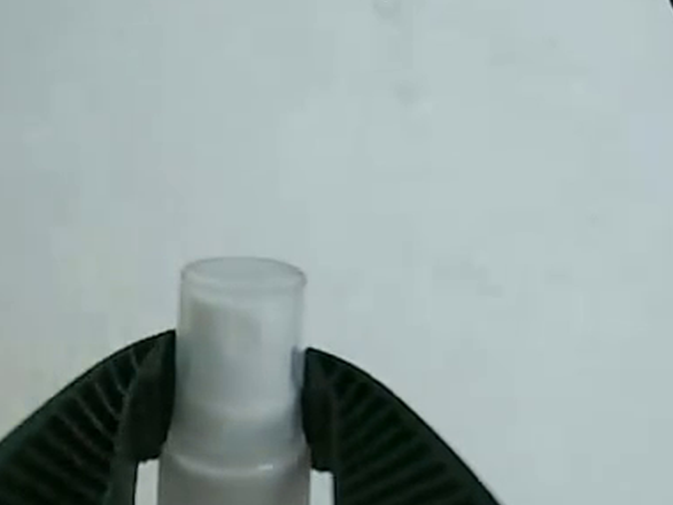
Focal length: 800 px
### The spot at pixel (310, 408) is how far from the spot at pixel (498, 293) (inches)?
12.8 inches

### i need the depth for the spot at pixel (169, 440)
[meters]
0.134 meters

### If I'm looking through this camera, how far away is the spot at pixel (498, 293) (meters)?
0.445 meters

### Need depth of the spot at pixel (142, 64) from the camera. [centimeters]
43.5 centimeters

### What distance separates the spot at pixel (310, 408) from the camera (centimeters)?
13.3 centimeters

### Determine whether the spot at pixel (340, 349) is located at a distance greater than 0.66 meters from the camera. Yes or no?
No

